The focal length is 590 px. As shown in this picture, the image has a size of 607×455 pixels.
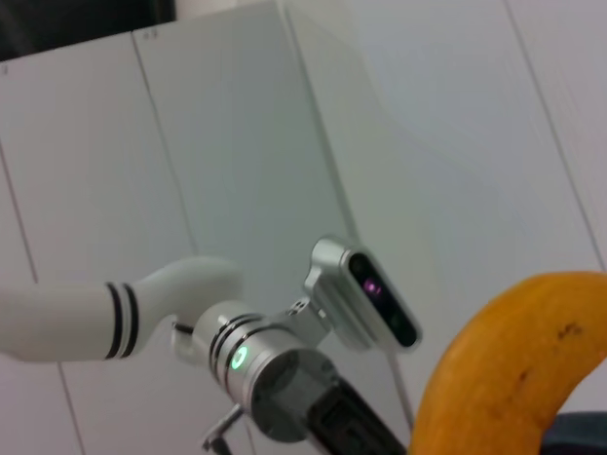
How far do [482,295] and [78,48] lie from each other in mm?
1151

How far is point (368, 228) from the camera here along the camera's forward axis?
1.250 m

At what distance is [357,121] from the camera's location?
112.7cm

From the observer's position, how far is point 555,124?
0.587m

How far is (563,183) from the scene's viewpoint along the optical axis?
601 mm

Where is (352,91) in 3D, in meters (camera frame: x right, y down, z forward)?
(0.091, -0.256, 1.105)

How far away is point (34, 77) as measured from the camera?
4.779 ft

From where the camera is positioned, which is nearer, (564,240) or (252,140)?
(564,240)

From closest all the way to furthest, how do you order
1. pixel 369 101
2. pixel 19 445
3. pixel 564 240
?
pixel 564 240, pixel 369 101, pixel 19 445

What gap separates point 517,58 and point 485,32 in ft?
0.194

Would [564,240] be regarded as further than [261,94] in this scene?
No

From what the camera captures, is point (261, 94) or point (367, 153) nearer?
point (367, 153)

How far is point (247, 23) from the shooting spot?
144.0cm

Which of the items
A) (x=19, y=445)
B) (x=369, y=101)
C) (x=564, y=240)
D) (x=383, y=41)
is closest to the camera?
(x=564, y=240)

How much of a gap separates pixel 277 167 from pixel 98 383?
659 mm

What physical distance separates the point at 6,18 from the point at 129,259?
3.312 m

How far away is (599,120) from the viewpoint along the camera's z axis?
53.3cm

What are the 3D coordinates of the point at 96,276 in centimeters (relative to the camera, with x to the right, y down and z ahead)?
(-49.0, 11.6, 141.3)

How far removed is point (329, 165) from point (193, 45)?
446 millimetres

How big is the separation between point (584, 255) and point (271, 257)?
0.870 meters

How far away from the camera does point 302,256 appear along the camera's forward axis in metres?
1.389

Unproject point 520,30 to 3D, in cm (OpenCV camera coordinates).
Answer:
(21.8, -19.8, 59.7)

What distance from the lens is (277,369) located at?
38.2 centimetres
